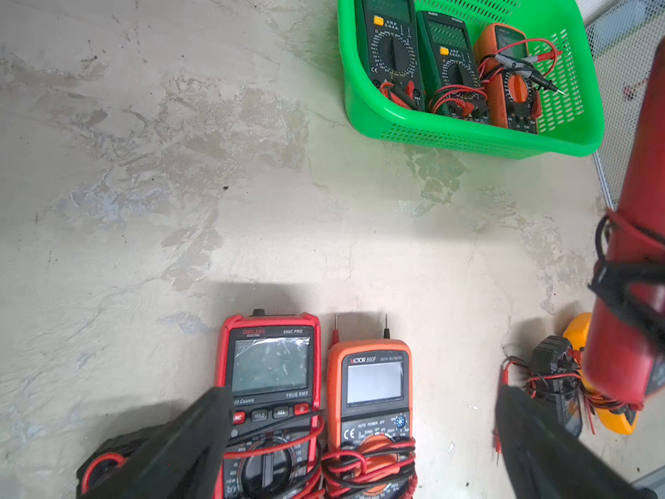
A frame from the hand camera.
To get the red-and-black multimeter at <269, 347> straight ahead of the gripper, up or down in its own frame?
Move the gripper down.

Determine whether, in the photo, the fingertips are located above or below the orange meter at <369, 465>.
The fingertips appear above the orange meter at <369, 465> in the photo.

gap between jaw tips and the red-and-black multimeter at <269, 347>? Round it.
About 15 centimeters straight-line.

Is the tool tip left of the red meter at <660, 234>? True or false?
True

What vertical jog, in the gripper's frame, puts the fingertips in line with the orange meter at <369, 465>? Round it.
It's 17 centimeters down in the gripper's frame.

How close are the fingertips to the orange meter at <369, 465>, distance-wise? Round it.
Something like 18 centimeters.

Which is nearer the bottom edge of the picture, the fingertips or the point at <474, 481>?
The point at <474, 481> is nearer the bottom of the picture than the fingertips.

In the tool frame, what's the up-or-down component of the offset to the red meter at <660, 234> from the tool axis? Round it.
Roughly 3 centimeters up.

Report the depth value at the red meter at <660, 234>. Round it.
Around 14 centimeters.

